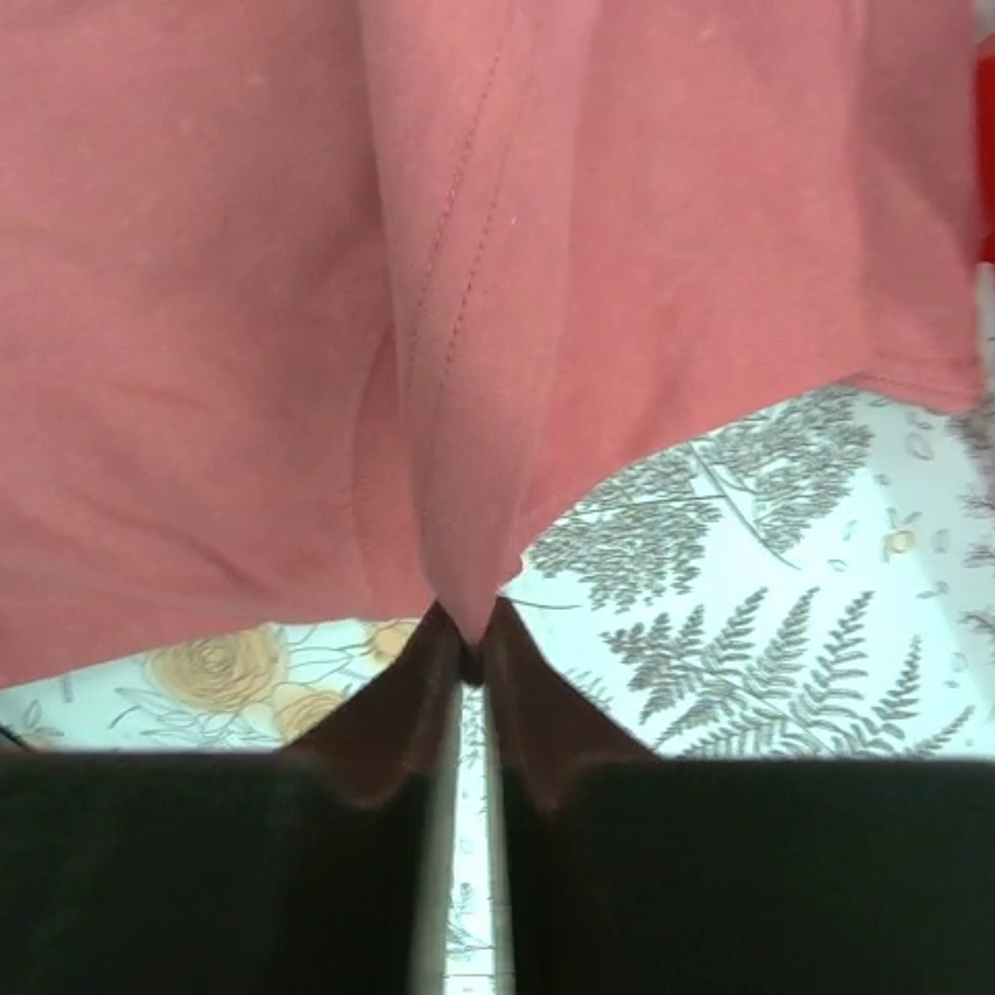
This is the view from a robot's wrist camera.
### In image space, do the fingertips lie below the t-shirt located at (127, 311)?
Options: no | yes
yes

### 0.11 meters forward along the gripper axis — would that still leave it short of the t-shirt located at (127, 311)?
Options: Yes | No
No

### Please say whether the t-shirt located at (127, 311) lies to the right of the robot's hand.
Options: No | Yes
No

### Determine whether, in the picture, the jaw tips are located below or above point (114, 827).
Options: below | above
above

